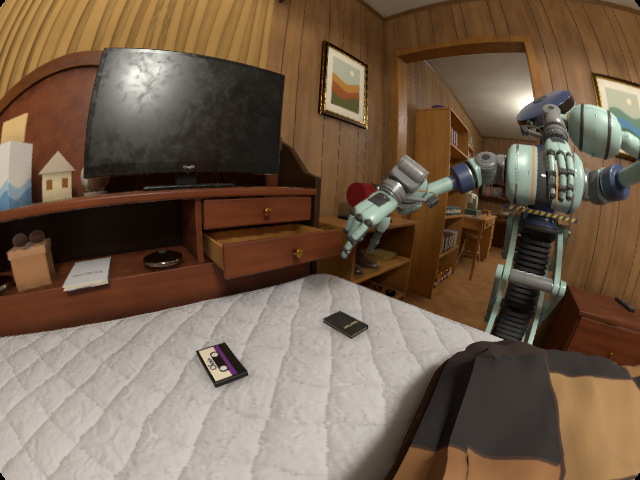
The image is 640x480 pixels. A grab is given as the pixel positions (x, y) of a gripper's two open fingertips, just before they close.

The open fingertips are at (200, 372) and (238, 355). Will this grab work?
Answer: Yes

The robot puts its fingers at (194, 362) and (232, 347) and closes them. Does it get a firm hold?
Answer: Yes

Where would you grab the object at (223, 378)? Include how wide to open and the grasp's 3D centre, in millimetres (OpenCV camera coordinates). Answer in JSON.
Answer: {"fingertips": [[199, 371], [241, 357]], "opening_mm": 86, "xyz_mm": [-178, 224, 363]}

